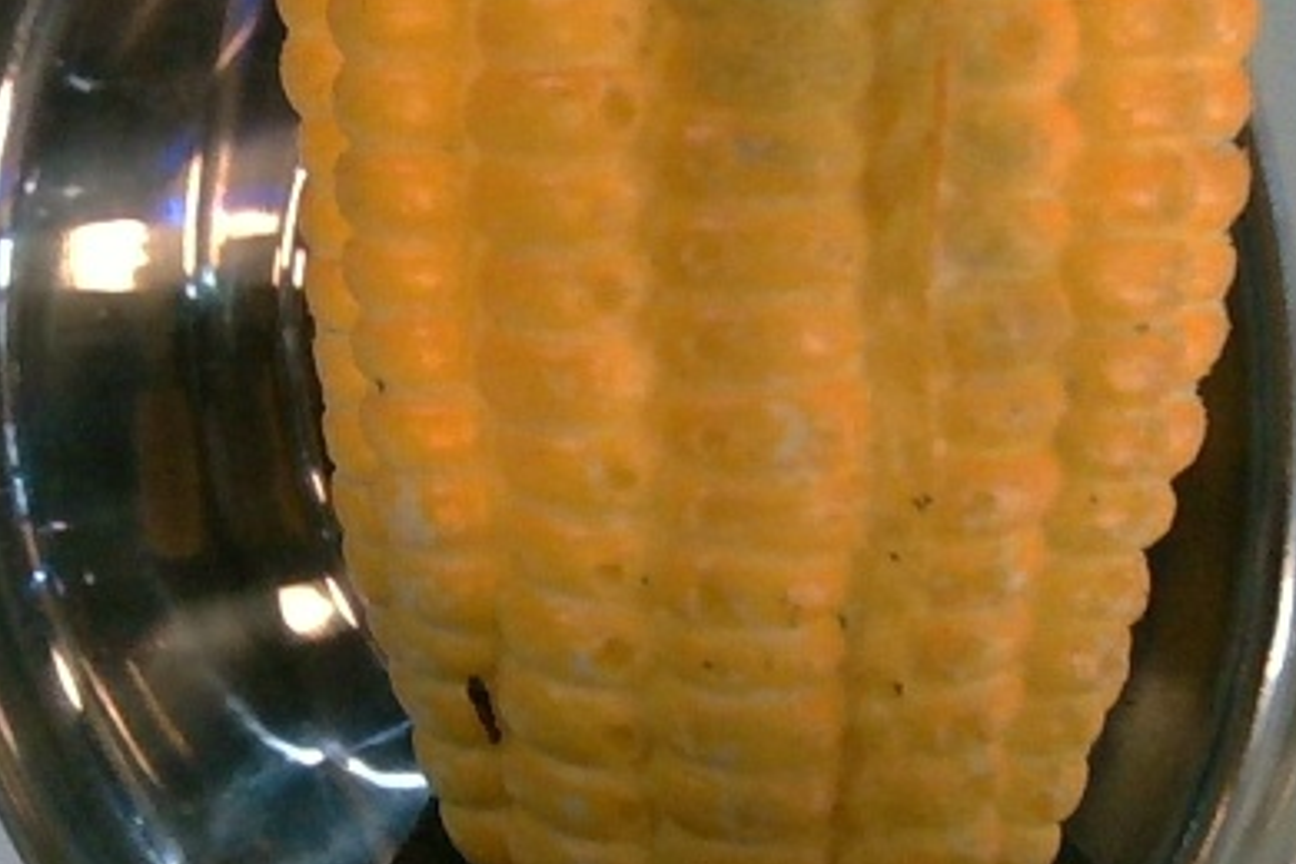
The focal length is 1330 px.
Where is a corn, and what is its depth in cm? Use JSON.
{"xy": [769, 1], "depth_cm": 5.7}
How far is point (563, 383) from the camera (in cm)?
6.1
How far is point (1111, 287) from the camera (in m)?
0.061
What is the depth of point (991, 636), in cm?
6.2
